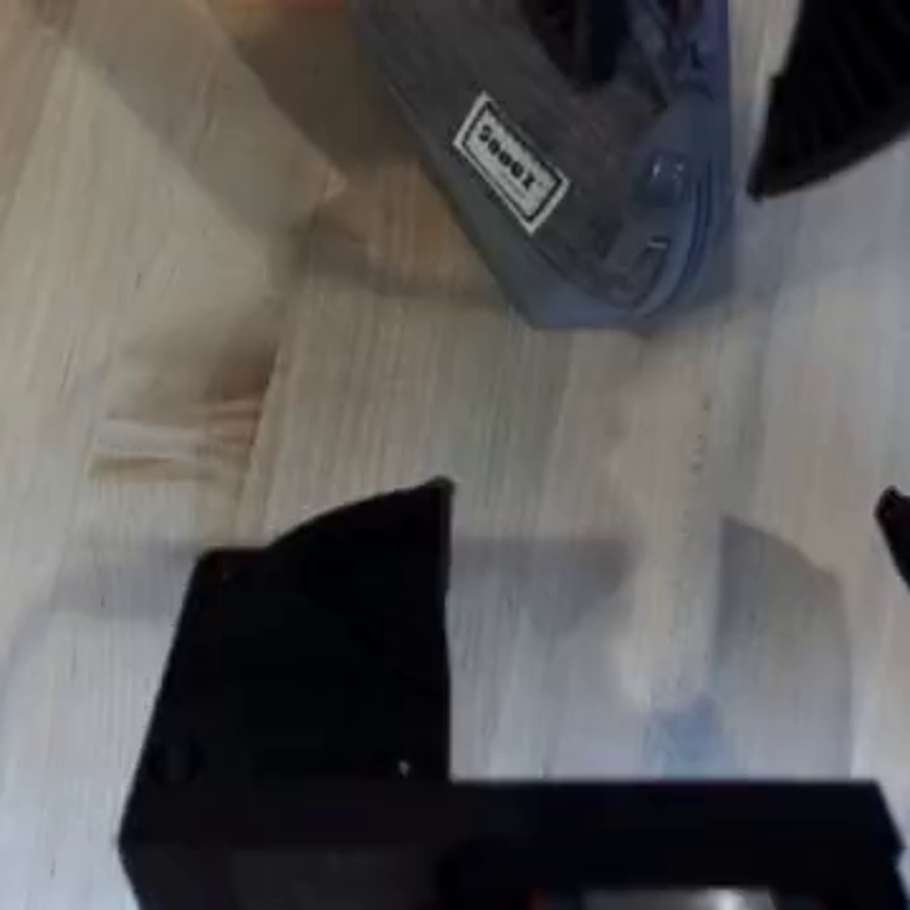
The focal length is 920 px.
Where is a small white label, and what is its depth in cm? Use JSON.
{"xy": [524, 178], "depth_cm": 26.2}
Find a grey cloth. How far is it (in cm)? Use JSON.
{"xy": [602, 266], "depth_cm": 26.3}
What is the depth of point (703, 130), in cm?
23.4
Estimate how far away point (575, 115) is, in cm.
23.6
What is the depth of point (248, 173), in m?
0.301
